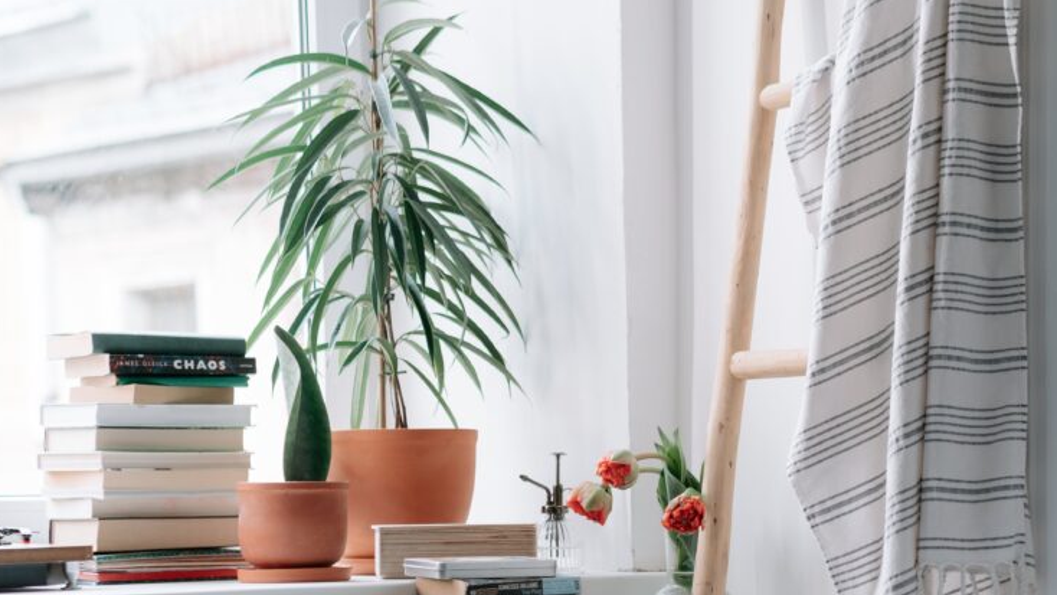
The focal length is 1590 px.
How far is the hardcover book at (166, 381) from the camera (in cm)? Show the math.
Edge pixels: (83, 380), (249, 380)
True size ≈ 22.8 cm
Apparent size = 249 - 83 = 166 px
Depth = focal length × true size / apparent size = 1590 × 22.8 / 166 = 218.4 cm
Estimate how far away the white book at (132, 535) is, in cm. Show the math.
Edge pixels: (50, 537), (238, 533)
True size ≈ 25.0 cm
Apparent size = √((238 - 50)² + (537 - 533)²) = 188 px
Depth = focal length × true size / apparent size = 1590 × 25.0 / 188 = 211.4 cm
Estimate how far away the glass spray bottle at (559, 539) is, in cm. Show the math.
Edge pixels: (563, 511), (563, 573)
True size ≈ 8.6 cm
Apparent size = 573 - 511 = 62 px
Depth = focal length × true size / apparent size = 1590 × 8.6 / 62 = 220.5 cm
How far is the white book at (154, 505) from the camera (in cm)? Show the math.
Edge pixels: (47, 509), (237, 503)
True size ≈ 25.4 cm
Apparent size = √((237 - 47)² + (509 - 503)²) = 190 px
Depth = focal length × true size / apparent size = 1590 × 25.4 / 190 = 212.6 cm
